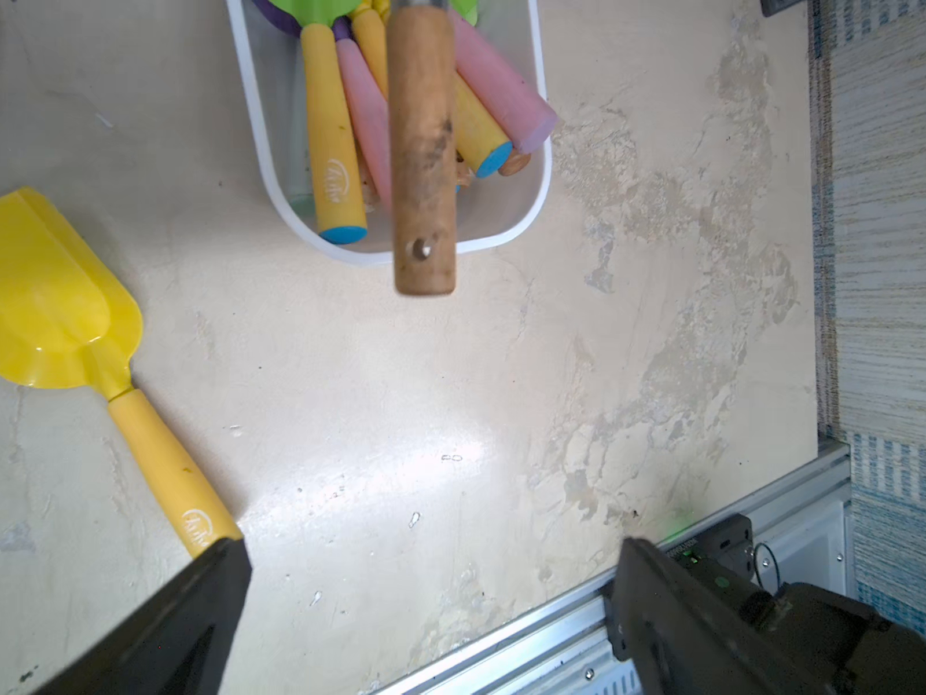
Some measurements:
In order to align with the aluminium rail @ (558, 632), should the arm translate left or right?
Right
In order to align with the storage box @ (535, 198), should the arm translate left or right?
Right
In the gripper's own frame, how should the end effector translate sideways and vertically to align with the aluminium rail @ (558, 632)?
Right 11.0 cm / down 28.3 cm
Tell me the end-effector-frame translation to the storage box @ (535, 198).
Right 6.0 cm / up 5.3 cm / forward 17.7 cm
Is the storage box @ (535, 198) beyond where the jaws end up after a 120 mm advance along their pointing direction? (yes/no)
Yes
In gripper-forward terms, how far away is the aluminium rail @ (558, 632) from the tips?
13.2 cm
